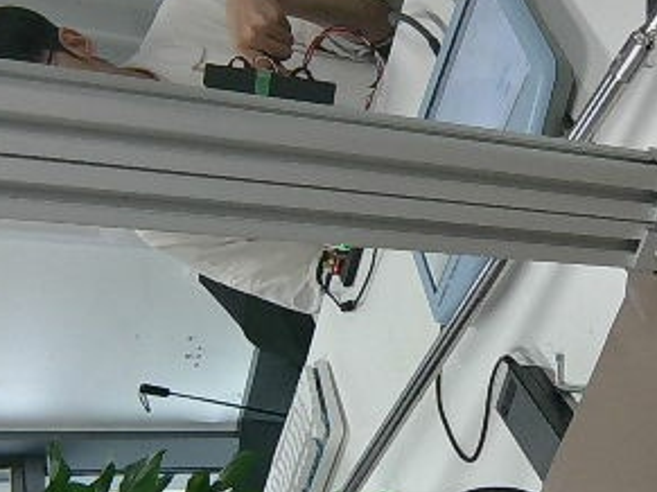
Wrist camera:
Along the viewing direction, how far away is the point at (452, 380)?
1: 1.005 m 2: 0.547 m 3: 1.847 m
1

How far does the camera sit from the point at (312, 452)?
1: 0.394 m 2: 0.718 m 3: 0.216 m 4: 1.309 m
4

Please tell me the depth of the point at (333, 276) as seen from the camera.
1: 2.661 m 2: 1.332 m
2

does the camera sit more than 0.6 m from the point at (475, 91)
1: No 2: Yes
2

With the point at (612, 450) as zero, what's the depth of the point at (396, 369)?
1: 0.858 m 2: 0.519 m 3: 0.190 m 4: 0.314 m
2

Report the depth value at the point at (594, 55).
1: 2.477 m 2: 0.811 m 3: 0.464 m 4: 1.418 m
2

